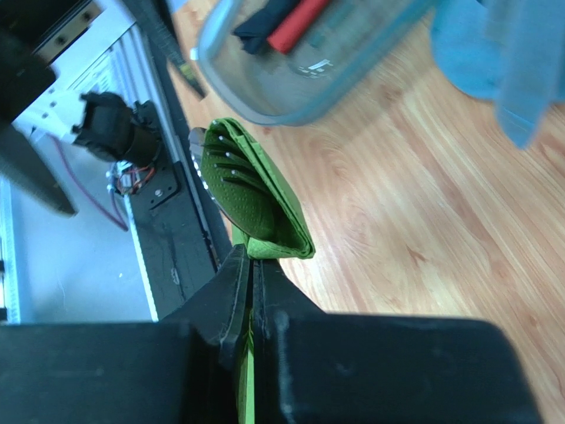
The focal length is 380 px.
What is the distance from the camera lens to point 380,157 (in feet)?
1.494

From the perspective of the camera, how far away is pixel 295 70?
1.756 feet

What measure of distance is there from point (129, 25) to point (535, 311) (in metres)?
0.818

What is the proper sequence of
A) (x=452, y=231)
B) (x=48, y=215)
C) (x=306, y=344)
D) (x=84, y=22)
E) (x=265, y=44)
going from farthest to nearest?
(x=48, y=215) → (x=265, y=44) → (x=452, y=231) → (x=84, y=22) → (x=306, y=344)

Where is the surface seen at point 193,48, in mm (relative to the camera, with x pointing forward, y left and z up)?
(651, 157, 286)

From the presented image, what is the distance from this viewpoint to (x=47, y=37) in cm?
19.5

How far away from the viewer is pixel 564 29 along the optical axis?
0.661ft

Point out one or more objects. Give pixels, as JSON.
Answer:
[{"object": "clear plastic tub", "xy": [303, 93]}]

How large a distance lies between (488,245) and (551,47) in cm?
22.1

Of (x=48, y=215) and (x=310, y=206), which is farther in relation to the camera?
(x=48, y=215)

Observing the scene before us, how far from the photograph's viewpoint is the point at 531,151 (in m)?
0.388

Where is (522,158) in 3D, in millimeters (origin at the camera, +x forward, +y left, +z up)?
(390, -234, 52)

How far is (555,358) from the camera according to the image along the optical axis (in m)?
0.345

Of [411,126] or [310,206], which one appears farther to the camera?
[310,206]

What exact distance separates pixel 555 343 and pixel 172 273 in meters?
0.450

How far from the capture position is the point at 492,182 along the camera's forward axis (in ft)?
1.303

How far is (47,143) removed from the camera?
80.9cm
